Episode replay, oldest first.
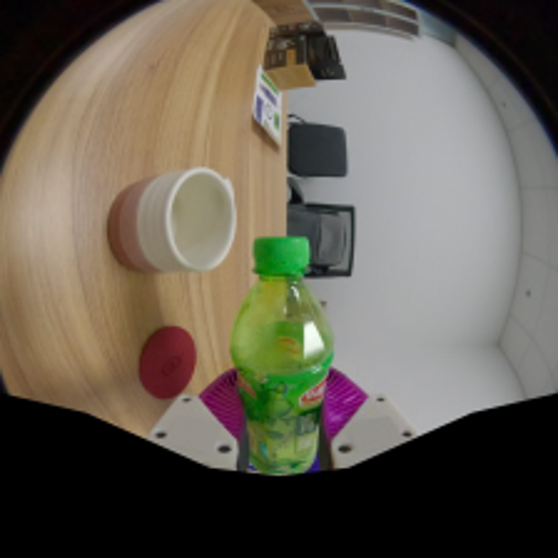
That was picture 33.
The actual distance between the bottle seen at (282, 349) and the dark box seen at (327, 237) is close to 1025 millimetres.
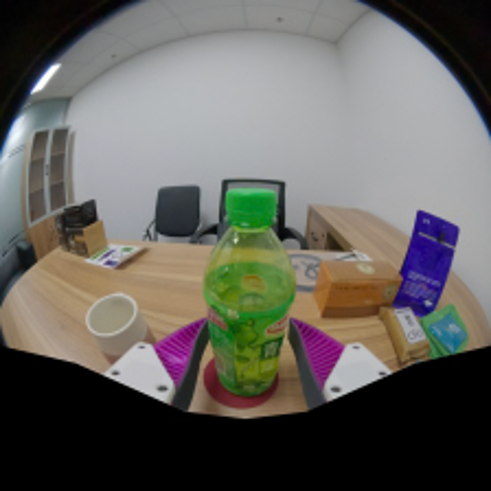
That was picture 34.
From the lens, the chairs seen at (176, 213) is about 1332 millimetres away.
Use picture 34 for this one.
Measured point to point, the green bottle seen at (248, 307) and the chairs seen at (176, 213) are 1360 millimetres apart.
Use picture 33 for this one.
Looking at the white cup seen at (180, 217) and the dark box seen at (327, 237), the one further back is the dark box.
